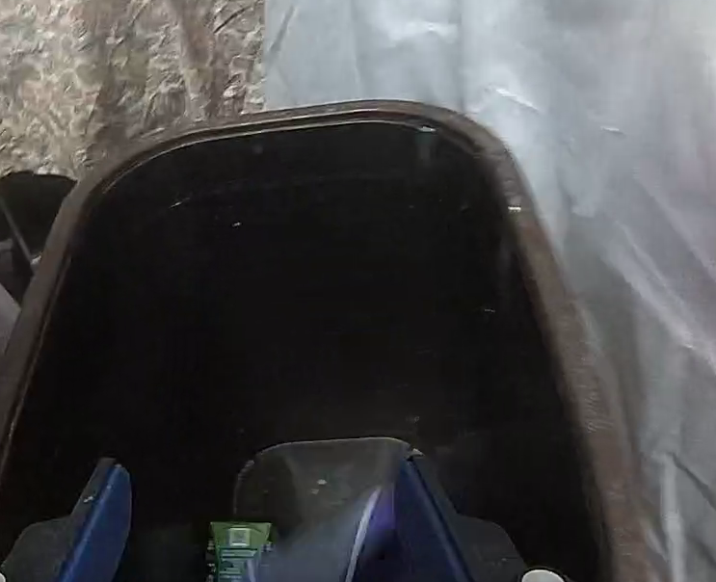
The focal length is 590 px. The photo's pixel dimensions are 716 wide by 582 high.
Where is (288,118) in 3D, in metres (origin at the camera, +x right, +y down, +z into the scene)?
(-0.034, -0.089, 0.296)

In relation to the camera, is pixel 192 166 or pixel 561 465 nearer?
pixel 561 465

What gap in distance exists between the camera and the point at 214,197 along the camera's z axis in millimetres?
312

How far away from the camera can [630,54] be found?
187mm

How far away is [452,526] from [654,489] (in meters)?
0.17

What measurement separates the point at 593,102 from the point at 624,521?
157 mm

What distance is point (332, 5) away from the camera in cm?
41.6

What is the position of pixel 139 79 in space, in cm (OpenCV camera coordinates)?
(-27.5, -27.9, 70.0)

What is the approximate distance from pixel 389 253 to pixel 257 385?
0.478 ft

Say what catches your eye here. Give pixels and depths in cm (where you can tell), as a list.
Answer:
- bin [550,313]: 19.6 cm
- purple wrapper [339,564]

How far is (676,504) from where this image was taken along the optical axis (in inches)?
7.95

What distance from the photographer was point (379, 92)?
1.366ft

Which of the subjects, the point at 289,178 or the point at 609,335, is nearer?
the point at 609,335

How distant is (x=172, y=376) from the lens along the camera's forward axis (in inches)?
13.84

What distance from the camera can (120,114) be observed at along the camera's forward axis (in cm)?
71.0

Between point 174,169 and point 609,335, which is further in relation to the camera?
point 174,169

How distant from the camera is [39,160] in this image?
698mm

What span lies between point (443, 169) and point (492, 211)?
0.148 feet
